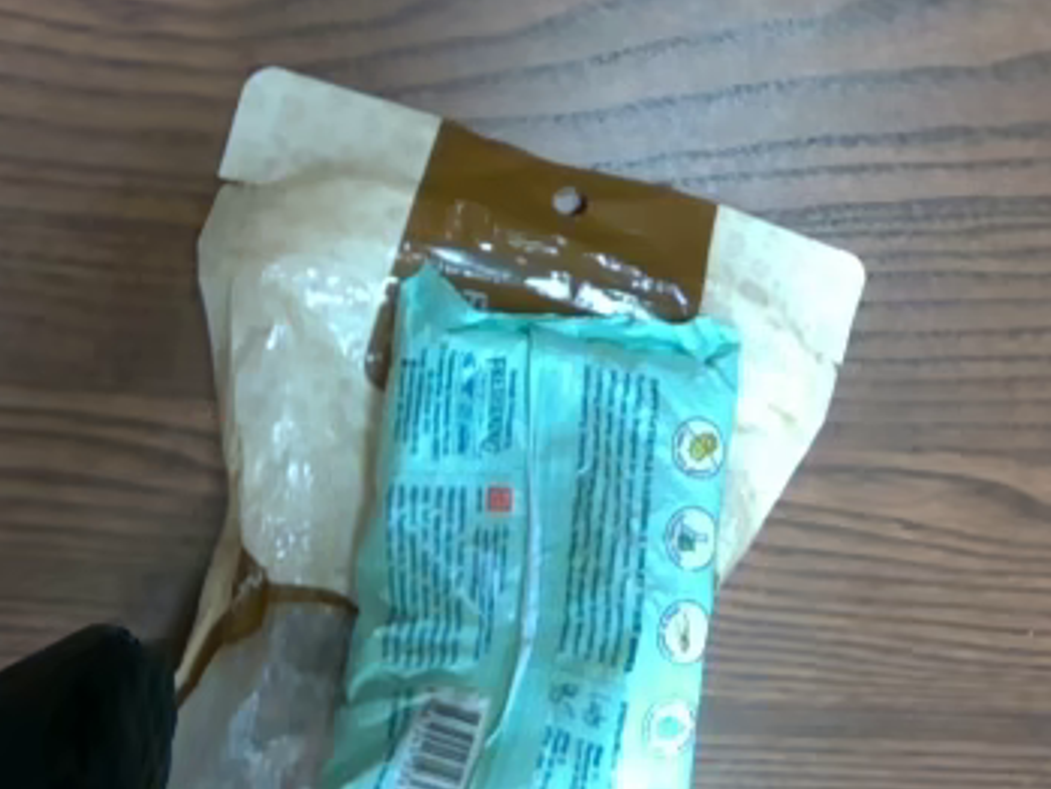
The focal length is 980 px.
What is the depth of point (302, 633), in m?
0.202
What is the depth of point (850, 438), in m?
0.257
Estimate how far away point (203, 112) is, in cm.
21.9
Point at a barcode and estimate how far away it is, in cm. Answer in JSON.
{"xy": [438, 748], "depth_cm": 19.7}
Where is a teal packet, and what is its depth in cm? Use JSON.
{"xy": [507, 772], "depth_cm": 19.7}
